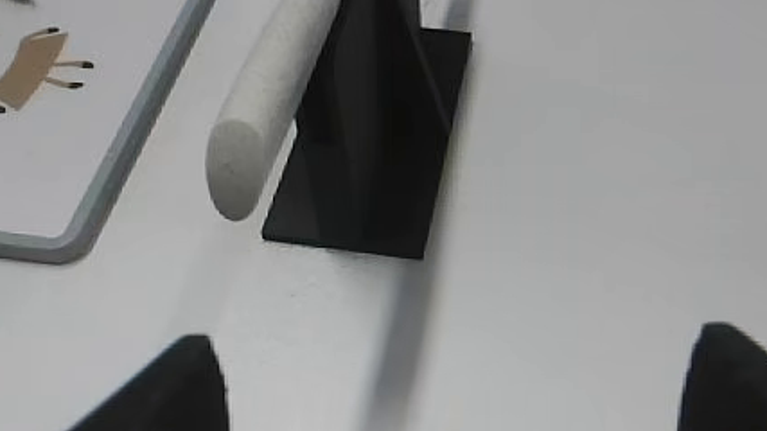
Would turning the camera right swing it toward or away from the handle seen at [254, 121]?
away from
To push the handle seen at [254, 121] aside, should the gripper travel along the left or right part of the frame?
left
